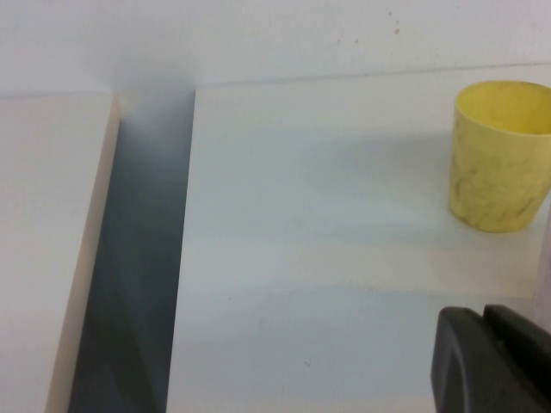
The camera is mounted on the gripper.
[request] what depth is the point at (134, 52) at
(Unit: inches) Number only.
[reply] 22.2
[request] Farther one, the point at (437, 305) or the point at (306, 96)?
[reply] point at (306, 96)
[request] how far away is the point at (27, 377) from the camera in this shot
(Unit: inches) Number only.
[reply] 12.1
